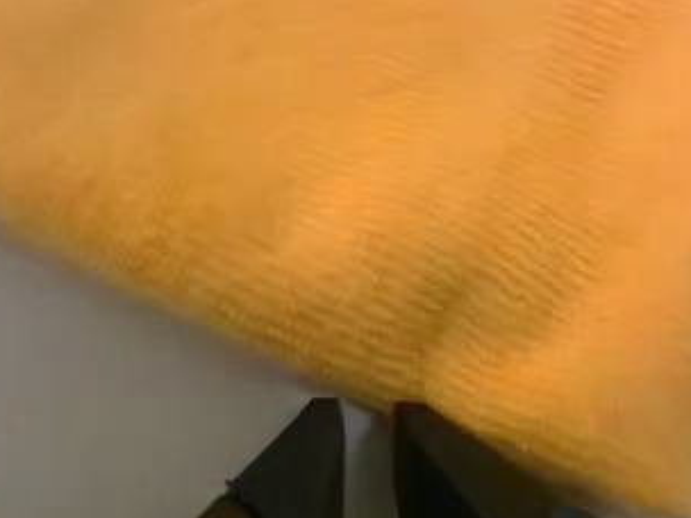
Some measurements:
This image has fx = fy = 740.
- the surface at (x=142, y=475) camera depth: 9.9 cm
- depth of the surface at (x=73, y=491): 9.7 cm
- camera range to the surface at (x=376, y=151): 11.0 cm
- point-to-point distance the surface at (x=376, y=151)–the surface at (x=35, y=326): 5.5 cm
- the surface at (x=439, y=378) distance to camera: 10.3 cm
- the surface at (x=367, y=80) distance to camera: 11.4 cm
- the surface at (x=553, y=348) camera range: 10.6 cm
